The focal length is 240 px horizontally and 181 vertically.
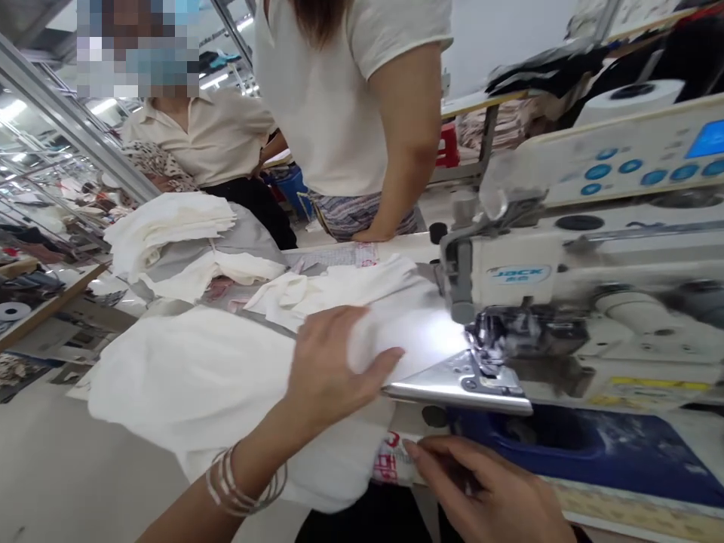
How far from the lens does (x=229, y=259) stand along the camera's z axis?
45.0 centimetres

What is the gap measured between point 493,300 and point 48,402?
8.041 ft

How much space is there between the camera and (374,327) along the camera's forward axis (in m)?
0.28

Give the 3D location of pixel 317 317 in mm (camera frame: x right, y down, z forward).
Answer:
(-46, 62, 236)

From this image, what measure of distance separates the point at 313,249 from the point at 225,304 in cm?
28.4

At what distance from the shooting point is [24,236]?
2.101 feet

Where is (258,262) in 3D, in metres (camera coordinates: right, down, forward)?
(-0.227, -0.027, 0.482)

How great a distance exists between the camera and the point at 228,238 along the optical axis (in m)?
0.48

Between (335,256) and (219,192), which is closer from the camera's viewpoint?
(335,256)

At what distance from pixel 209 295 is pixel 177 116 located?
2.465 ft

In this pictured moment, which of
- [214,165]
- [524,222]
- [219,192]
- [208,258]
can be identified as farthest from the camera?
[219,192]

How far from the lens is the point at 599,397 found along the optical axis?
25.8 cm

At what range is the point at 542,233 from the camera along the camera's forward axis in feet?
0.57

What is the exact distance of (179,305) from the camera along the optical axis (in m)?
0.50

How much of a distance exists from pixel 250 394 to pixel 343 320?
8.47 inches

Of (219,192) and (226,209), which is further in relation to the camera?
(219,192)

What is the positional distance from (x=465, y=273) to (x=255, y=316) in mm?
422

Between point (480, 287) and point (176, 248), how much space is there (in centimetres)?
50.6

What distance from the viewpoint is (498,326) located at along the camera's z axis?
0.739ft

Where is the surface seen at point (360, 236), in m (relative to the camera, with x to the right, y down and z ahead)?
(-0.010, -0.115, 0.611)

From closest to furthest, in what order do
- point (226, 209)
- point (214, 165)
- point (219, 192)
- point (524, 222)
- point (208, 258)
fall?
point (524, 222)
point (208, 258)
point (226, 209)
point (214, 165)
point (219, 192)

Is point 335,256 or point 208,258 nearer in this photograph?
point 208,258

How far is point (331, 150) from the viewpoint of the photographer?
48.6 centimetres
